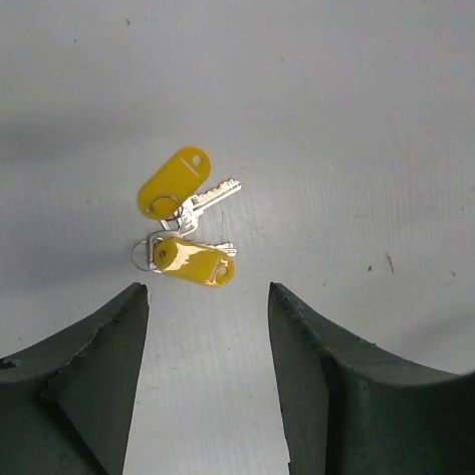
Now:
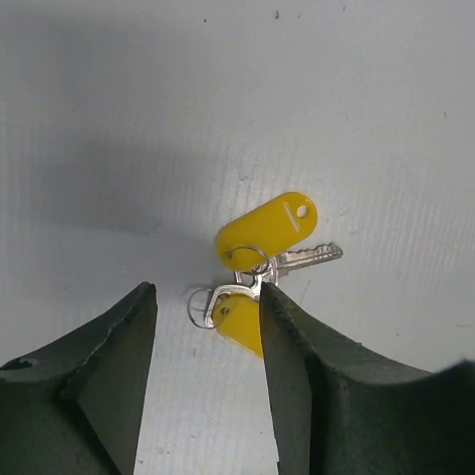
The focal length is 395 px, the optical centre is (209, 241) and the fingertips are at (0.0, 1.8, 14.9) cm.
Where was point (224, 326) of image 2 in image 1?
[166, 266]
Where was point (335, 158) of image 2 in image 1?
[209, 114]
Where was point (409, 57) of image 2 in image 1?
[237, 26]
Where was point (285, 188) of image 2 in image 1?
[178, 146]
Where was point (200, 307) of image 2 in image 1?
[142, 257]
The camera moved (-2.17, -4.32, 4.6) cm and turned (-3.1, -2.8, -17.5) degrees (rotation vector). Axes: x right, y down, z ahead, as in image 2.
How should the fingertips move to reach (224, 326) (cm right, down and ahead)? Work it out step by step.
Same point in image 1: (166, 266)
Lens distortion: small
With the camera's turn undone = (166, 266) rotated by (3.1, 2.8, 17.5) degrees = (183, 234)
Parallax in y = 234 − 326 = -92 px
Pixels from centre = 234 − 241 = -7 px
Depth = (focal length × move down − pixels from centre × move ahead) ÷ parallax = (395 × (-4.32) − (-7) × 4.6) ÷ (-92) = (-1706.4 − (-32.2)) ÷ (-92) = -1674.2 ÷ (-92) = 18.2 cm
Right of the camera = (x − centre x) × depth ÷ focal length = (224 − 209) × 18.2 ÷ 395 = 0.7 cm
Down from the camera = (y − centre y) × depth ÷ focal length = (326 − 241) × 18.2 ÷ 395 = 3.9 cm
Offset = (right, down, depth) − fingertips = (0.7, 3.9, 18.2) − (0.0, 1.8, 14.9) = (0.7, 2.1, 3.3) cm
If I closed now, would that point be between the fingertips? no
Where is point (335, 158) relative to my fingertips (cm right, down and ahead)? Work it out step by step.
Same point in image 1: (209, 114)
Lens distortion: small
With the camera's turn undone = (209, 114) rotated by (3.1, 2.8, 17.5) degrees = (271, 99)
Parallax in x = 271 − 335 = -64 px
Pixels from centre = 271 − 209 = 62 px
Depth = (focal length × move right − pixels from centre × move ahead) ÷ parallax = (395 × (-2.17) − 62 × 4.6) ÷ (-64) = (-857.15 − 285.2) ÷ (-64) = -1142.35 ÷ (-64) = 17.8 cm
Right of the camera = (x − centre x) × depth ÷ focal length = (335 − 209) × 17.8 ÷ 395 = 5.7 cm
Down from the camera = (y − centre y) × depth ÷ focal length = (158 − 241) × 17.8 ÷ 395 = -3.7 cm
Offset = (right, down, depth) − fingertips = (5.7, -3.7, 17.8) − (0.0, 1.8, 14.9) = (5.7, -5.5, 2.9) cm
If I closed now, would that point be between the fingertips? no
